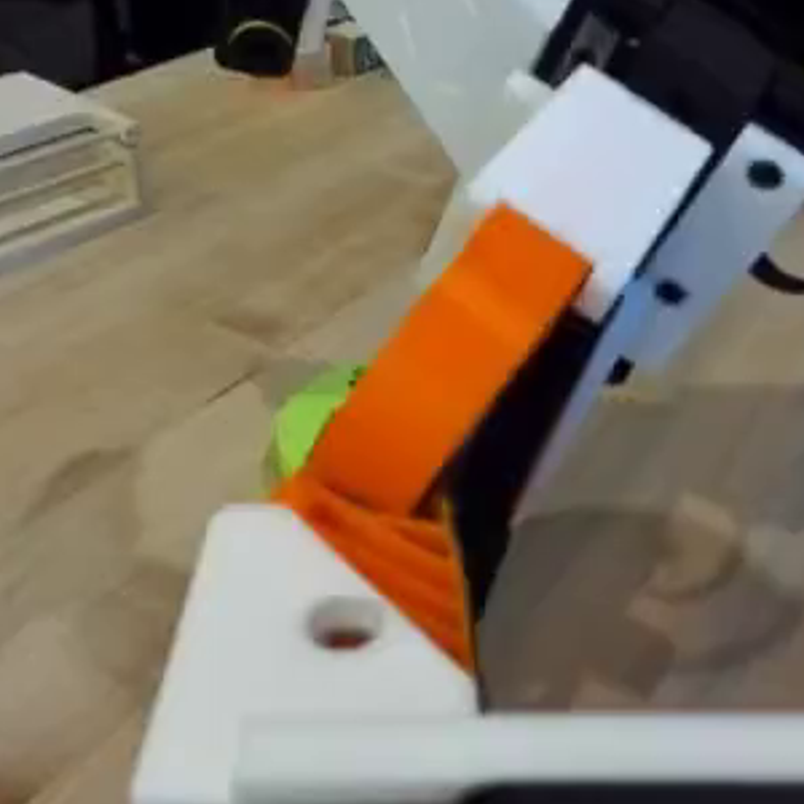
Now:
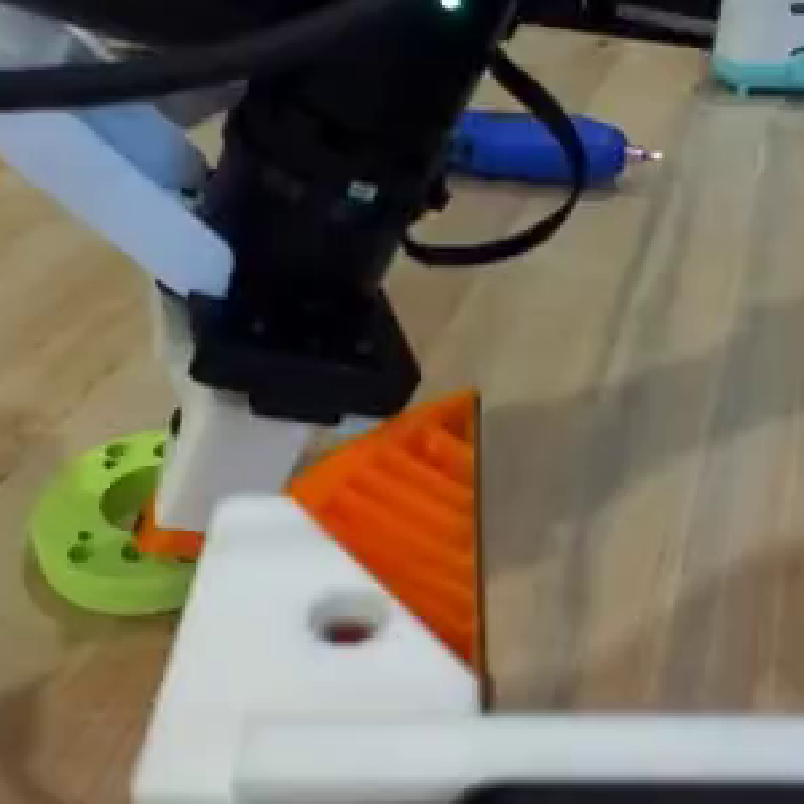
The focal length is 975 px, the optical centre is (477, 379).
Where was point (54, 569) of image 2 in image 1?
[289, 459]
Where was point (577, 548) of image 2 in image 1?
[778, 545]
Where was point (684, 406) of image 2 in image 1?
out of view
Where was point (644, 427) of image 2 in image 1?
out of view
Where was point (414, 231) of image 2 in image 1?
hidden
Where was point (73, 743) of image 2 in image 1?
hidden
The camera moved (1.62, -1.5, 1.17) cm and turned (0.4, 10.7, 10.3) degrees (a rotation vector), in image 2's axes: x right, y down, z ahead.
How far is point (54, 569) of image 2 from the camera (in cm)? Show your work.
In image 1: (289, 459)
Lens distortion: small
Corrected for the turn = (289, 459) rotated by (-0.4, -10.7, -10.3) degrees = (111, 521)
Shift in x = 111 - 54 = 57 px
Pixels from centre = 111 - 477 = -366 px
Depth = (focal length * move right - pixels from centre * move ahead) / shift = (975 * 1.62 - (-366) * 1.17) / 57 = (1579.5 - (-428.22)) / 57 = 2007.72 / 57 = 35.2 cm
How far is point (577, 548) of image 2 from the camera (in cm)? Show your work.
In image 1: (778, 545)
Lens distortion: small
Corrected for the turn = (778, 545) rotated by (-0.4, -10.7, -10.3) degrees = (612, 507)
Shift in y = 507 - 548 = -41 px
Pixels from centre = 507 - 379 = 128 px
Depth = (focal length * move down - pixels from centre * move ahead) / shift = (975 * (-1.5) - 128 * 1.17) / (-41) = (-1462.5 - 149.76) / (-41) = -1612.26 / (-41) = 39.3 cm
